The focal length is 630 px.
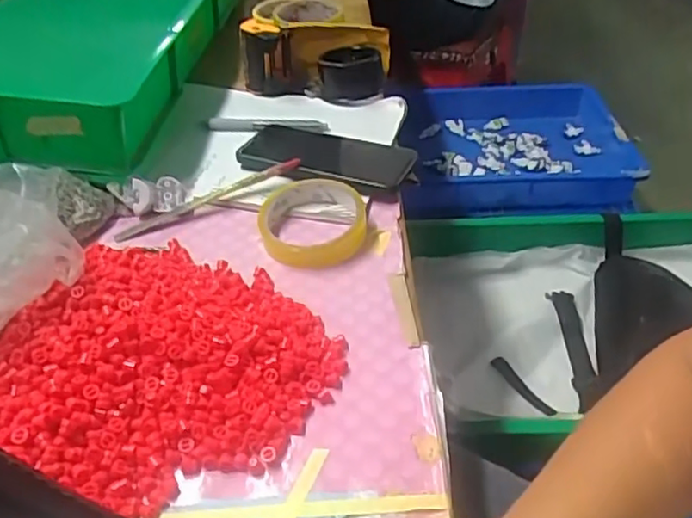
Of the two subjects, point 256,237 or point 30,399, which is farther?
point 256,237

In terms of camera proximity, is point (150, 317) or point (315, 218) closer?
point (150, 317)

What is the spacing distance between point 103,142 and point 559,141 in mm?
1092

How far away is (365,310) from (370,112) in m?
0.324

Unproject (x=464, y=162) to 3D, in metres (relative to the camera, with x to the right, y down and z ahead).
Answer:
(0.248, -0.203, 1.324)

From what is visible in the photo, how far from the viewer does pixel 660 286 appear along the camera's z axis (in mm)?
861

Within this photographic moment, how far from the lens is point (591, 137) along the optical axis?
141.9 cm

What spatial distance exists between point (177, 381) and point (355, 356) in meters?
0.124

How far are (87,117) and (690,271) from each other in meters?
0.899

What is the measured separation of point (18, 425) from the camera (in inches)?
14.83

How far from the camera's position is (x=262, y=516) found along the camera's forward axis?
0.354m

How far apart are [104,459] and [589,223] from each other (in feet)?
2.573

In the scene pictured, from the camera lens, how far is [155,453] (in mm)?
380

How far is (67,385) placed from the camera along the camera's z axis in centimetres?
39.5

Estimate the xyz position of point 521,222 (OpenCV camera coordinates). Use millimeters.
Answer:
(262, -55, 941)

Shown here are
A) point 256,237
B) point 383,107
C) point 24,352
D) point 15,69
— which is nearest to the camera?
point 24,352

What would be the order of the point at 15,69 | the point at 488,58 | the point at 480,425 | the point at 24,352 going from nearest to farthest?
the point at 24,352 < the point at 480,425 < the point at 15,69 < the point at 488,58

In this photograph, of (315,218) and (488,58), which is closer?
(315,218)

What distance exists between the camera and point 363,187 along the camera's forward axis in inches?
22.90

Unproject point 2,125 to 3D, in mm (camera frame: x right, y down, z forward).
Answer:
(-327, -127, 605)

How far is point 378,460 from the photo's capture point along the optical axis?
0.376m

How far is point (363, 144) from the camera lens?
65.6 centimetres

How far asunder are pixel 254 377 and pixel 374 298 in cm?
11.9
